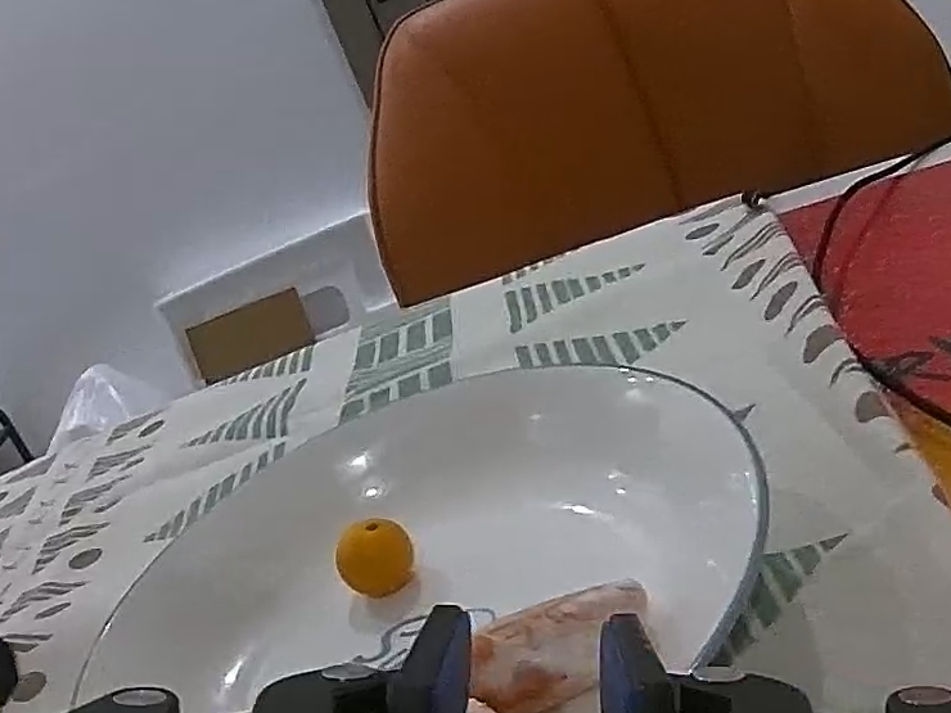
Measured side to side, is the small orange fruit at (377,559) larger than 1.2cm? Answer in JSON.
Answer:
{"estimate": true}
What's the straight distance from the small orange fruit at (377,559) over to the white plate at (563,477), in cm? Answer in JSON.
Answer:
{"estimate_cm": 6.5}
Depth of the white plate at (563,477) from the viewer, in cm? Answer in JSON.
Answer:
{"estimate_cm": 30.9}
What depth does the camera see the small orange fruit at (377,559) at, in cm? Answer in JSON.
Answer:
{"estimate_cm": 29.8}
